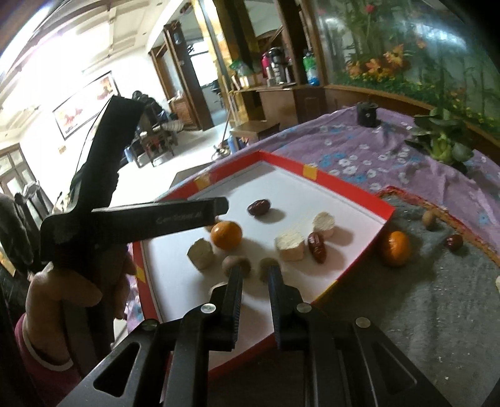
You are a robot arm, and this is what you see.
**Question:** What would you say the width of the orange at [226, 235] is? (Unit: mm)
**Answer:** Approx. 33 mm.

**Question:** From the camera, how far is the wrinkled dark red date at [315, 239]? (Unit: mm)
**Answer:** Approx. 179 mm.

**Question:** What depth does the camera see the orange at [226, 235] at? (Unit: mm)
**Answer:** Approx. 192 mm.

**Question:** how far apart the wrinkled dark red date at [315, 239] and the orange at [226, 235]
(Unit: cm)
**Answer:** Approx. 8.7 cm.

